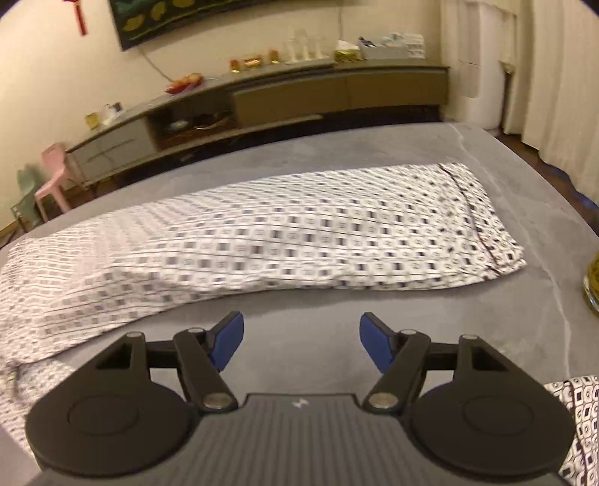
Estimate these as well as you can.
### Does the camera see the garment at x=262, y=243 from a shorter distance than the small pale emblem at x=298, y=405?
no

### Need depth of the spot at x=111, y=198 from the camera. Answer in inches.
15.9 inches

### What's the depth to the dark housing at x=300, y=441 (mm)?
47 millimeters

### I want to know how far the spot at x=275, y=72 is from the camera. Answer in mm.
1181 millimeters

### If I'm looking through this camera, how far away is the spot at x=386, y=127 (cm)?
40.6 centimeters

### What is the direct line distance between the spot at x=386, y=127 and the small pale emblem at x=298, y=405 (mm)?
445 millimeters

